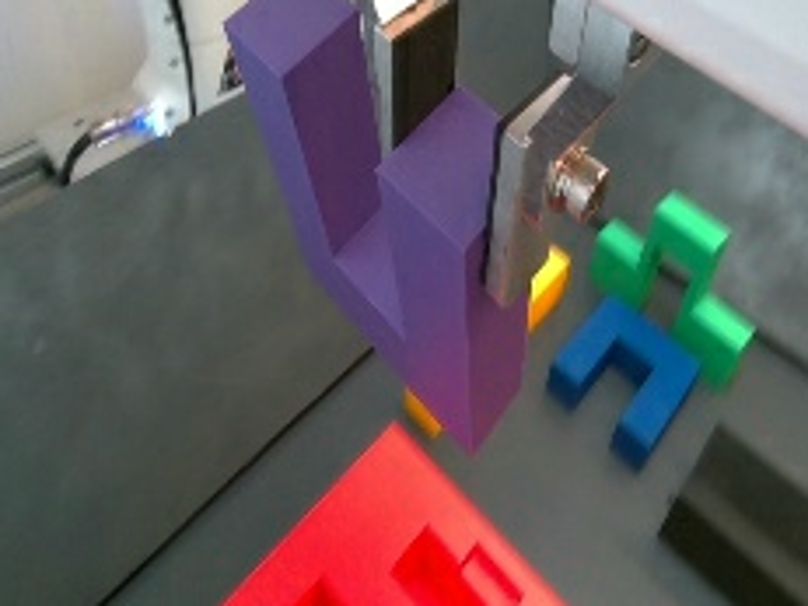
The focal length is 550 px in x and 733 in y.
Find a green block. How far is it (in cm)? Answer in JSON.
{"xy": [620, 267], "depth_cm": 56.4}
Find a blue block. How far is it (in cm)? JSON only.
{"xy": [620, 338], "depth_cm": 51.7}
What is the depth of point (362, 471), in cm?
39.9
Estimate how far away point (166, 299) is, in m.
0.42
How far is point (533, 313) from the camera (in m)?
0.54
